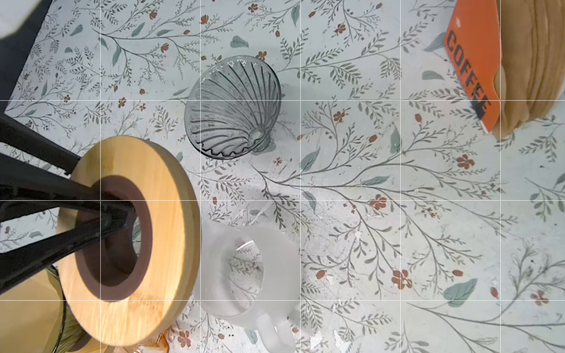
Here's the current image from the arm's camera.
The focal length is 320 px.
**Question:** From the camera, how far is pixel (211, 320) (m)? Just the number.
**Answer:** 0.361

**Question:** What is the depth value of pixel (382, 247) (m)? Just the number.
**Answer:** 0.329

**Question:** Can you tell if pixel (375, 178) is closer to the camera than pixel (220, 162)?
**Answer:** yes

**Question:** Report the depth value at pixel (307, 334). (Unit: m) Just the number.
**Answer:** 0.326

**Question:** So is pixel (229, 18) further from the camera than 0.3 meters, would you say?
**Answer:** yes

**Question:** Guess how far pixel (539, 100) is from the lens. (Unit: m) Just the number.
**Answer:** 0.299

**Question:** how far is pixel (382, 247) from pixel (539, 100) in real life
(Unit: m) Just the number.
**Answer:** 0.185

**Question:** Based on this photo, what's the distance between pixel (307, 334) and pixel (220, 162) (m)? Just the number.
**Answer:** 0.221

